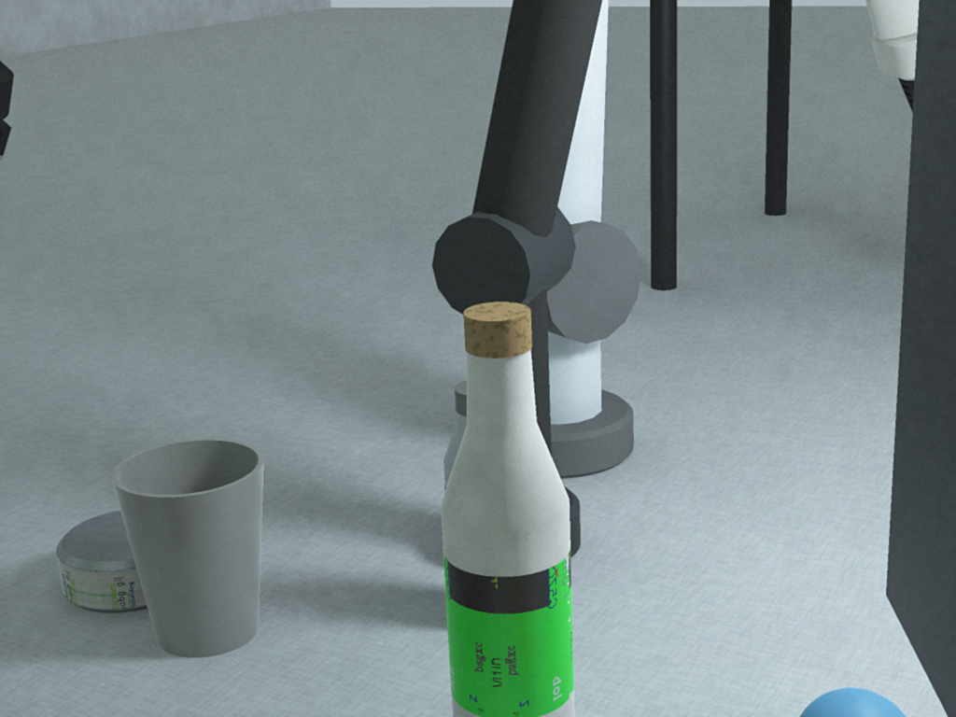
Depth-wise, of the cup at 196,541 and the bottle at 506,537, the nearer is the bottle.
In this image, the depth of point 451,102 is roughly 292.6 cm.
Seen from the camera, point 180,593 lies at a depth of 77.1 cm.
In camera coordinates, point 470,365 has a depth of 61.4 cm.
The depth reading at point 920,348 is 50.0 cm.
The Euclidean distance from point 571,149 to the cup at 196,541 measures 38.6 cm.
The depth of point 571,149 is 95.9 cm.
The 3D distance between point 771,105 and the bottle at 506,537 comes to 125.0 cm.
